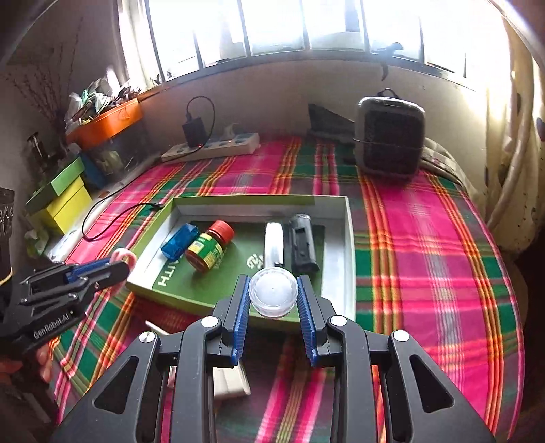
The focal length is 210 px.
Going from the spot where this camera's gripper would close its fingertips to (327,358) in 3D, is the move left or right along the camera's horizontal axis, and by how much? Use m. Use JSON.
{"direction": "right", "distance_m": 0.020}

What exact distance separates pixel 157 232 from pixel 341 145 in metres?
0.399

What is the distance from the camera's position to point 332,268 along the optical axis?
20.6 cm

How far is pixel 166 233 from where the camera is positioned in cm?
27.5

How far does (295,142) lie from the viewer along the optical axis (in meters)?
0.457

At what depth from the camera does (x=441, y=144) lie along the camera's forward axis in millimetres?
372

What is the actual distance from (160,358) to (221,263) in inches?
6.71

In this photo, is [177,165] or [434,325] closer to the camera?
[434,325]

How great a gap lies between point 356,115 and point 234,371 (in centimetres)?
36.0

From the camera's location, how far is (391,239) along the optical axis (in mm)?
221

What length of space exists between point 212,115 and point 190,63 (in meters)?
0.196

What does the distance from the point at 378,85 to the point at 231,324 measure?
1.713ft

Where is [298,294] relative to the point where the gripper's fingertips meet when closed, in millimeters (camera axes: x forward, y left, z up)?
(-18, -14, 0)

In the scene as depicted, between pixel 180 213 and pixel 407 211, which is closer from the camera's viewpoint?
pixel 407 211

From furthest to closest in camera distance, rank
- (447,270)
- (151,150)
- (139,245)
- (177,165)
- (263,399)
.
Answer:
(151,150) > (177,165) > (139,245) > (447,270) > (263,399)

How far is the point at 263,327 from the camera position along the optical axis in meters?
0.165

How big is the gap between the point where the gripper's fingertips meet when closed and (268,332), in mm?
68

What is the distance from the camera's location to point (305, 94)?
0.416m

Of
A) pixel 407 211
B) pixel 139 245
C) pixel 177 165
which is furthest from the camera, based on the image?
pixel 177 165

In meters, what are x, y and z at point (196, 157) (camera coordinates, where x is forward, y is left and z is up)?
(0.469, 0.183, 0.173)

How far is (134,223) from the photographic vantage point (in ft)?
1.058

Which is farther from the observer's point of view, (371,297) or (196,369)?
(371,297)

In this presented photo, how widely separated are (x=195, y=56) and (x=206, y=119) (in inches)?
7.81

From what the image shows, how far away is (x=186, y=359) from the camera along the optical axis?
0.189ft

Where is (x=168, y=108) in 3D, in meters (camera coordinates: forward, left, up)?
(0.501, 0.310, 0.362)

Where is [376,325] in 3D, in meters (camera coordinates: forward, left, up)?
(0.155, -0.094, -0.086)

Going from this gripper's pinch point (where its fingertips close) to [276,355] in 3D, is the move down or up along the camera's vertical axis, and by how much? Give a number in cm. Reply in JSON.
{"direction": "down", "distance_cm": 7.0}
